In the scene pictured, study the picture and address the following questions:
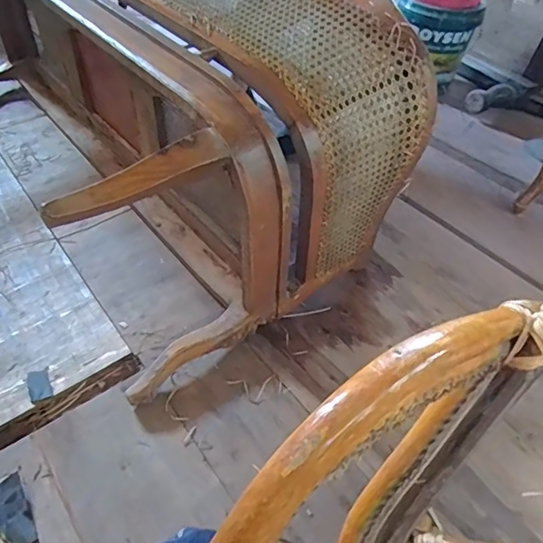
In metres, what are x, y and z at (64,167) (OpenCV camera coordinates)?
(-0.663, -0.333, 1.514)

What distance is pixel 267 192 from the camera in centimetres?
87.2

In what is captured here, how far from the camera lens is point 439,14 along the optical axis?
1.772 m

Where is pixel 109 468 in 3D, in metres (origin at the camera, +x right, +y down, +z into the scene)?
(-0.302, 0.362, 0.934)

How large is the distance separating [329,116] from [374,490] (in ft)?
2.032

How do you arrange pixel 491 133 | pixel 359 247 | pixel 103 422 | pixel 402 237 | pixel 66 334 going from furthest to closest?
pixel 491 133, pixel 402 237, pixel 359 247, pixel 66 334, pixel 103 422

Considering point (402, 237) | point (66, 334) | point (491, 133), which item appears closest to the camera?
point (66, 334)

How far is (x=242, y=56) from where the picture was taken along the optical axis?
36.32 inches

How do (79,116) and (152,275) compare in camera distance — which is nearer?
(152,275)

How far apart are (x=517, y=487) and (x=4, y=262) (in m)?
1.225

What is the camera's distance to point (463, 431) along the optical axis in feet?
1.725

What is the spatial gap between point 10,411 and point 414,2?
1852mm

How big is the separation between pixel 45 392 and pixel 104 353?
14.0cm

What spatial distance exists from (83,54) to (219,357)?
1.031 metres

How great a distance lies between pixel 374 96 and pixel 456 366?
68.7cm

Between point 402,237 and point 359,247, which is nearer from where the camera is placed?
point 359,247

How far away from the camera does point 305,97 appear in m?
0.892

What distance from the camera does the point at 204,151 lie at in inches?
30.41

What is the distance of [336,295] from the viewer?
1261 mm

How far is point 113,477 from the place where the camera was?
0.931 m

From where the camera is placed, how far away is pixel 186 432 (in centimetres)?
98.9

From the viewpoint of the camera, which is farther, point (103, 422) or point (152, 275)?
point (152, 275)

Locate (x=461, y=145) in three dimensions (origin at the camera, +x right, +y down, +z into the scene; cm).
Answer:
(65.9, -44.8, 177.6)
